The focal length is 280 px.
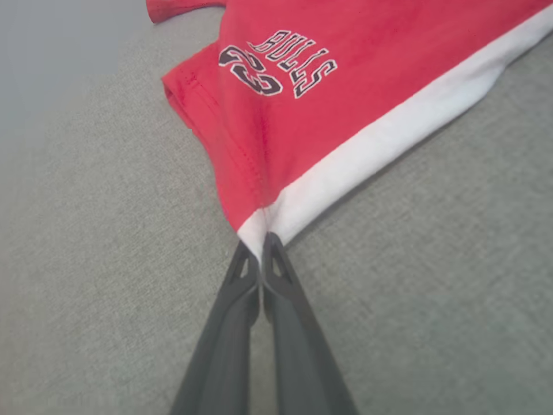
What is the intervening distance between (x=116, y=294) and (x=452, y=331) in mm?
138

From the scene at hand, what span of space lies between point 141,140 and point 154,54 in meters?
0.096

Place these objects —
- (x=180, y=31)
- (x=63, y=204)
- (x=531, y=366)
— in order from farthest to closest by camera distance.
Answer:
(x=180, y=31) → (x=63, y=204) → (x=531, y=366)

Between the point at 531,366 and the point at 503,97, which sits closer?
the point at 531,366

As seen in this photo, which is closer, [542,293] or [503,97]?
[542,293]

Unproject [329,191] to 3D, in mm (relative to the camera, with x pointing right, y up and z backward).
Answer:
(21, 6, -118)

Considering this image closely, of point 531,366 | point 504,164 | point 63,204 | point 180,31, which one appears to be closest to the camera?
point 531,366

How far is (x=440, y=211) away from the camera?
11.3 centimetres

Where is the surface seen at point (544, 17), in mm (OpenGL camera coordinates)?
(123, 87, -126)

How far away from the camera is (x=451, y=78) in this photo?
4.91 inches

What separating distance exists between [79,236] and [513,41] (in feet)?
0.770

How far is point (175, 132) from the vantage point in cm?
16.7

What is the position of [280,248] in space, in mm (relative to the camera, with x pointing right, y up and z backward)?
(1, -14, -94)

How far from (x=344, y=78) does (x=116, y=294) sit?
0.150m

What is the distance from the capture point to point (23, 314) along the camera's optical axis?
0.140 m

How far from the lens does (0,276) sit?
6.12 inches

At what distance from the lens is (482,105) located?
0.125 metres

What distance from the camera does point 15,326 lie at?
0.452 ft

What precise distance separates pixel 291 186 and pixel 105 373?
0.112m

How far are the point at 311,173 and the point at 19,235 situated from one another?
0.183 meters

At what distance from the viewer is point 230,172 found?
0.377ft

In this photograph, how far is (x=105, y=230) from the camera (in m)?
0.149

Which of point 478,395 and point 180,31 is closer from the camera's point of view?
point 478,395
